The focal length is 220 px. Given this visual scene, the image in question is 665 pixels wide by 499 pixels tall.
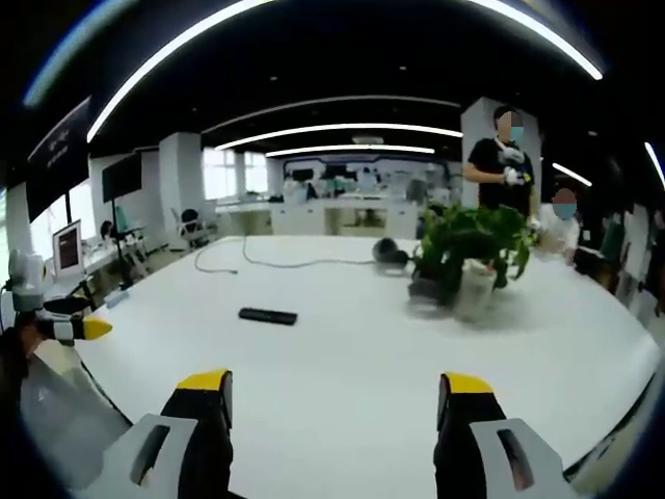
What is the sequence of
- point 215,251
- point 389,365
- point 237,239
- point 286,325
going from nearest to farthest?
point 389,365 → point 286,325 → point 215,251 → point 237,239

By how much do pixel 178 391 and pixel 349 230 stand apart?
324.9 centimetres

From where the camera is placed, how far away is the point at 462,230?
46.2 cm

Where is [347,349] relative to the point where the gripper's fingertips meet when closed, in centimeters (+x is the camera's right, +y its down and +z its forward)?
(1.7, 10.1, 27.6)

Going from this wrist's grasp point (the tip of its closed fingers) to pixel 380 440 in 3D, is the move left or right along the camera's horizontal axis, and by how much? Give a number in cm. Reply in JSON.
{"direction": "right", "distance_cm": 5.3}

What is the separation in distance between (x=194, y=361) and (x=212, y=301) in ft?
0.814

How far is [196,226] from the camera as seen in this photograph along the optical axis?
2.806m

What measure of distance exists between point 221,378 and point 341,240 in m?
1.057

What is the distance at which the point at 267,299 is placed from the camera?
0.583 meters

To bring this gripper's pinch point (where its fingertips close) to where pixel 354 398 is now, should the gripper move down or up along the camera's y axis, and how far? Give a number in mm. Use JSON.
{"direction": "down", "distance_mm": 145}

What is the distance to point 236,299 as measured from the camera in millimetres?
583

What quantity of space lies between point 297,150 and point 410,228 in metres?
3.333

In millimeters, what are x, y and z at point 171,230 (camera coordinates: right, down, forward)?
(-2869, -691, 3123)

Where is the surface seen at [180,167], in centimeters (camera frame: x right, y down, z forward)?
(-263.9, -175.3, 283.8)

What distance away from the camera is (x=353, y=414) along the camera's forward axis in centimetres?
26.9

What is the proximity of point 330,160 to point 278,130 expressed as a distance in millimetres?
1287

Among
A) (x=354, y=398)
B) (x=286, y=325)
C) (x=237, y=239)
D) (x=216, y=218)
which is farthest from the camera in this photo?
(x=216, y=218)

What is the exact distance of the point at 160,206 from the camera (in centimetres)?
312.8

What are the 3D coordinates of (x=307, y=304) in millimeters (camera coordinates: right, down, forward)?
(-66, 91, 562)

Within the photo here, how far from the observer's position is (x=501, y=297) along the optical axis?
53.4cm

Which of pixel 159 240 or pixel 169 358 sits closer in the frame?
pixel 169 358

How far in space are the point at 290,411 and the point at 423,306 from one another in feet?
1.355

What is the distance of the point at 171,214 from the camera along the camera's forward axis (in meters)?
3.020

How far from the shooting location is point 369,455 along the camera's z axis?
202 millimetres

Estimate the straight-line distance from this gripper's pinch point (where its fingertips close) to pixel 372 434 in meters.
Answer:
0.205

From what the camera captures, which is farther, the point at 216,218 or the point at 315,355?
the point at 216,218

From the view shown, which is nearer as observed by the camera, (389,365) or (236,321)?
(389,365)
